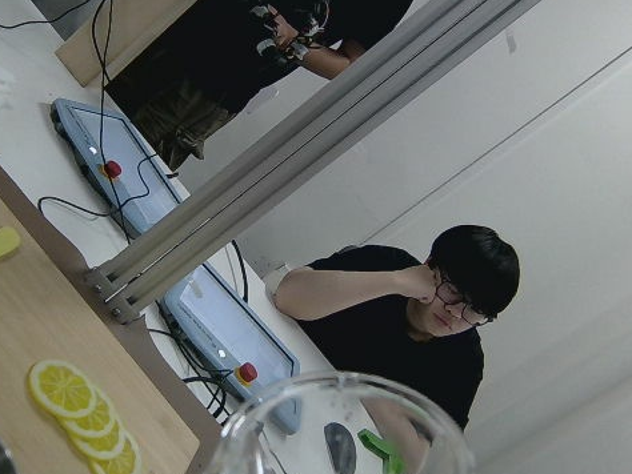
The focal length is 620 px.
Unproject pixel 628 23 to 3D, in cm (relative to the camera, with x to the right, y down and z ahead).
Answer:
(115.4, -79.2, 230.3)

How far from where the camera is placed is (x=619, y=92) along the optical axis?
2.37 meters

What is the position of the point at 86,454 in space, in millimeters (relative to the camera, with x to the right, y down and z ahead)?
(-178, 169, 478)

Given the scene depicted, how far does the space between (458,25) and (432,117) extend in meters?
1.96

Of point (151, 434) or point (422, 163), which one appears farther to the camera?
point (422, 163)

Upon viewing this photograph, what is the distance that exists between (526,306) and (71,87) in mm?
2078

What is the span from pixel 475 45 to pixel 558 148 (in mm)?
2061

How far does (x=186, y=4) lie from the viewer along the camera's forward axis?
3.983 ft

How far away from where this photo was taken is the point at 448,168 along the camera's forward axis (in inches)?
98.53

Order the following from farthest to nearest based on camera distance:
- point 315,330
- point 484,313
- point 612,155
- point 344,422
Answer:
1. point 612,155
2. point 315,330
3. point 484,313
4. point 344,422

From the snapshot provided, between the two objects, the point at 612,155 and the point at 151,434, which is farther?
the point at 612,155

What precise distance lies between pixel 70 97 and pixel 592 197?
2.07 meters

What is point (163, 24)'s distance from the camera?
1218 millimetres

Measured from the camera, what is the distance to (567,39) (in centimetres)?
233.3

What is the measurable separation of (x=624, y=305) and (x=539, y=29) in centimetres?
116.6

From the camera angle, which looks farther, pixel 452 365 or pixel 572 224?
pixel 572 224

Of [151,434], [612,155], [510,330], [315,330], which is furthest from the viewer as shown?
[510,330]

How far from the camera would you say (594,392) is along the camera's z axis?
93.50 inches

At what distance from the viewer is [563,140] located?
2437 mm

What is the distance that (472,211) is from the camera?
2.54 meters

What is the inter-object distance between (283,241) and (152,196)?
61.51 inches

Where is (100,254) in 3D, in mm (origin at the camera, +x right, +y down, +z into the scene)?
(-318, 27, 897)

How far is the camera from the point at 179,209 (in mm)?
612
